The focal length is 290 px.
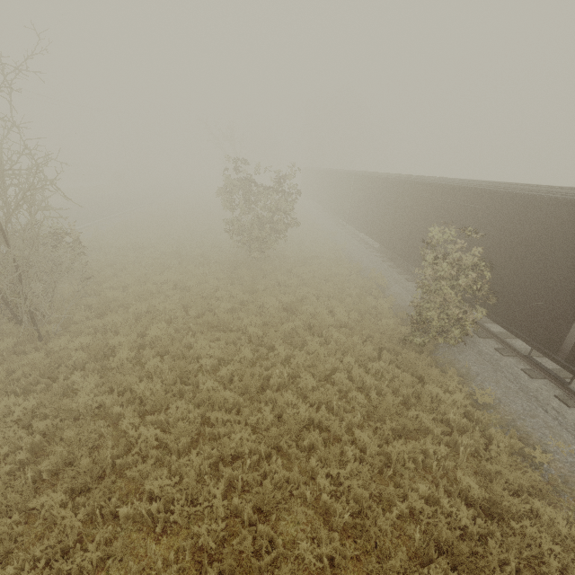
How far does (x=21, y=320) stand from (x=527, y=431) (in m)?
14.3

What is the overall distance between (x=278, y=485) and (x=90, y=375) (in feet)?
17.3

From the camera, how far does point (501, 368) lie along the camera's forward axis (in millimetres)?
8586

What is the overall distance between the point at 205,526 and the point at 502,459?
5.93 metres

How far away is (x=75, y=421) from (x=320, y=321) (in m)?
7.59

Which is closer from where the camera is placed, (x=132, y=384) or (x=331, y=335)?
(x=132, y=384)

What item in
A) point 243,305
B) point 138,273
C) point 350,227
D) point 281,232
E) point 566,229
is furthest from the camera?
point 350,227

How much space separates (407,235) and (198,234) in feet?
48.9

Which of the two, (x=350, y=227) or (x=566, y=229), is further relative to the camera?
(x=350, y=227)

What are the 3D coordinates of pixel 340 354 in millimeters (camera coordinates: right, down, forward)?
(1720, 2154, 9250)

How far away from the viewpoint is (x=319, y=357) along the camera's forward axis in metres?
8.77

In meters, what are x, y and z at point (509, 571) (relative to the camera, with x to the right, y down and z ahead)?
(3.48, 4.45, 4.50)

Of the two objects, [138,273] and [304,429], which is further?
[138,273]

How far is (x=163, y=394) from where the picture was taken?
6.80 m

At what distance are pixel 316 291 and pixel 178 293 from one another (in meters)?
6.15

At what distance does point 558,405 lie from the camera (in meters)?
7.21

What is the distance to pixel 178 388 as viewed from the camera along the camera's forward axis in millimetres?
7277

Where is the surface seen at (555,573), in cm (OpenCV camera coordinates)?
(412, 439, 441)

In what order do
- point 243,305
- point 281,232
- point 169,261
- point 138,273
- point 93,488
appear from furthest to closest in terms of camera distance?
point 281,232
point 169,261
point 138,273
point 243,305
point 93,488

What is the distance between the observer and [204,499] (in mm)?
5020

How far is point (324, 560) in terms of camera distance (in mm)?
4254

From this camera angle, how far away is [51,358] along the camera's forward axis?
797 cm
